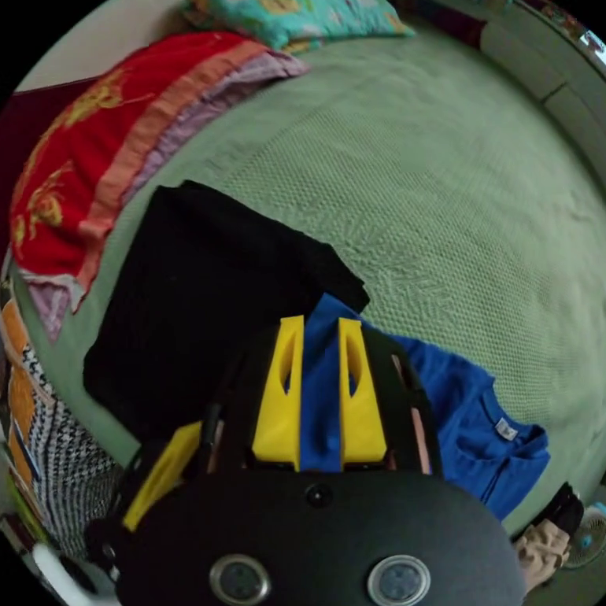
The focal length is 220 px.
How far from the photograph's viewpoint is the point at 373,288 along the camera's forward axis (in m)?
0.250

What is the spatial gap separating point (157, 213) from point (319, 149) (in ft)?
0.776

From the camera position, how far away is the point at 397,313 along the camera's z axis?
0.803 feet

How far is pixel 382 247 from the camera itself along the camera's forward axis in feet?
0.843

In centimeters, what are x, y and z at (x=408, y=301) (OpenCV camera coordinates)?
(12.7, -0.4, 24.6)

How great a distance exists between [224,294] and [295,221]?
0.123 m

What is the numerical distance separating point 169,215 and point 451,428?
1.485ft

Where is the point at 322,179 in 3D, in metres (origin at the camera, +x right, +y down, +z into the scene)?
(0.022, -0.169, 0.275)

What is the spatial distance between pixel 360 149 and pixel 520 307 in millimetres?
348

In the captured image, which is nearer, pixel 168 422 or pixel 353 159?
pixel 168 422

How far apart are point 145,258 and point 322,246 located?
0.712ft

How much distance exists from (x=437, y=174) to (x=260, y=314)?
0.330 m

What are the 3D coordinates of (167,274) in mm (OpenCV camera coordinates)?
(-161, -37, 236)

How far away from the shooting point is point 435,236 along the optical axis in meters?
0.256

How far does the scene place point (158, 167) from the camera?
0.291m

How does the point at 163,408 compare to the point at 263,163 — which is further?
the point at 263,163

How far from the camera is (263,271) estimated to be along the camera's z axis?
23.4 centimetres

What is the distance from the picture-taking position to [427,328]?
24.1 centimetres

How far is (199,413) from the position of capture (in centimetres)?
23.1

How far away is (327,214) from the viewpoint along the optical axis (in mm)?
267

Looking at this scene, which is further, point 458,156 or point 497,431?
point 458,156
